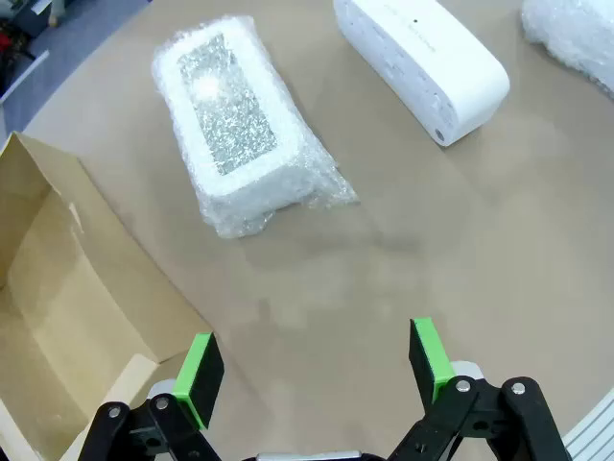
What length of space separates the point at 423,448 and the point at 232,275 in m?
0.208

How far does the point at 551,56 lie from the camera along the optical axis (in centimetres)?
23.2

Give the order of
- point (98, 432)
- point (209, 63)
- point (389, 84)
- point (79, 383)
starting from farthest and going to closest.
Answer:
1. point (79, 383)
2. point (389, 84)
3. point (209, 63)
4. point (98, 432)

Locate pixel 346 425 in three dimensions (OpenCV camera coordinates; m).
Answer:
(0.028, 0.142, 0.234)

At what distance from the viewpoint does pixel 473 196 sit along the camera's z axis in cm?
23.6

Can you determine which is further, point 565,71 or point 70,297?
point 70,297

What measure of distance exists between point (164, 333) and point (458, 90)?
0.229 metres

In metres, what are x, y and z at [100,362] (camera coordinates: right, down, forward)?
(-0.194, 0.117, 0.268)

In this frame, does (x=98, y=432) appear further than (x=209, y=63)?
No

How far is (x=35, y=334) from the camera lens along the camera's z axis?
285 millimetres

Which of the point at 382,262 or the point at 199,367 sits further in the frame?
the point at 382,262

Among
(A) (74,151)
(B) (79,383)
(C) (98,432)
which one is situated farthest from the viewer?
(A) (74,151)

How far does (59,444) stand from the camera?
0.699 ft

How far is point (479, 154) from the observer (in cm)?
23.8

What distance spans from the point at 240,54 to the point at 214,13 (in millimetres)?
127

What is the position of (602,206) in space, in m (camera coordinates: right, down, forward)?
(0.244, -0.024, 0.216)

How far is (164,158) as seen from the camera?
27.9 cm

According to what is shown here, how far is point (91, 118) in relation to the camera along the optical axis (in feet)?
0.986

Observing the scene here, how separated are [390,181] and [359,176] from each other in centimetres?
2.3

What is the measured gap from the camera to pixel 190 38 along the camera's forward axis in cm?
22.5

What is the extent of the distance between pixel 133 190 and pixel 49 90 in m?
2.007

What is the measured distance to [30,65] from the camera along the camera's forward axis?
1595 millimetres

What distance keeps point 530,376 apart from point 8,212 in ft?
1.595
